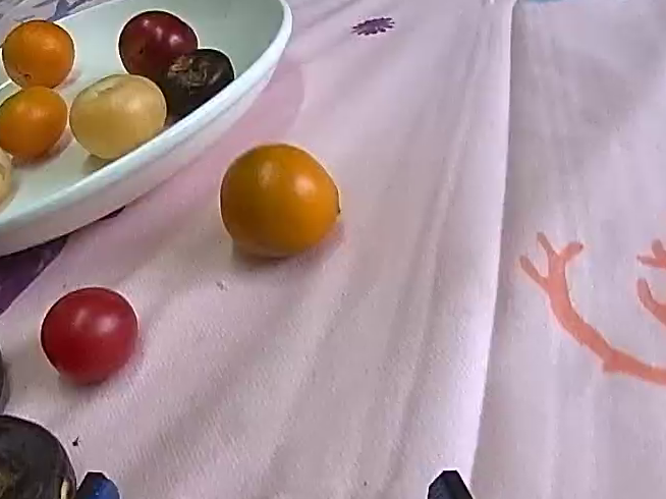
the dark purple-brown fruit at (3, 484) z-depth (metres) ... 0.146
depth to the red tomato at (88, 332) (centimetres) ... 17.9
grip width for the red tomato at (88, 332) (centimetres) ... 3.0
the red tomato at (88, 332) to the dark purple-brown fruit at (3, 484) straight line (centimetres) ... 5.3
